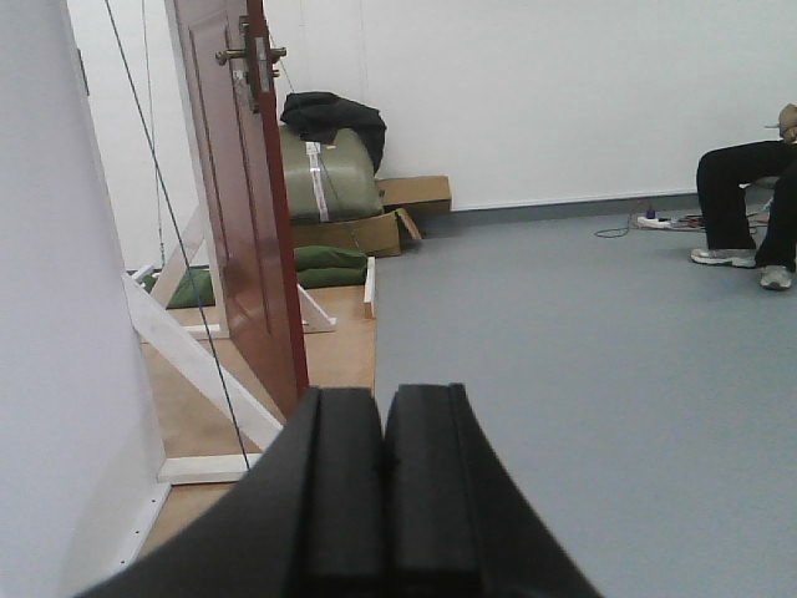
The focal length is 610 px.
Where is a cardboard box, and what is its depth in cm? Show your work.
Pixel: (425, 196)
Endpoints: (413, 177), (416, 216)
Apparent size = √((416 - 413)² + (216 - 177)²) = 39 px
Physical size ≈ 24.2 cm
Distance from the camera = focal length · physical size / apparent size = 610 · 24.2 / 39 = 378.5 cm
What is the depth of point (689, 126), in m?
3.825
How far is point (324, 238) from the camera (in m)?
3.459
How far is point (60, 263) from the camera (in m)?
1.191
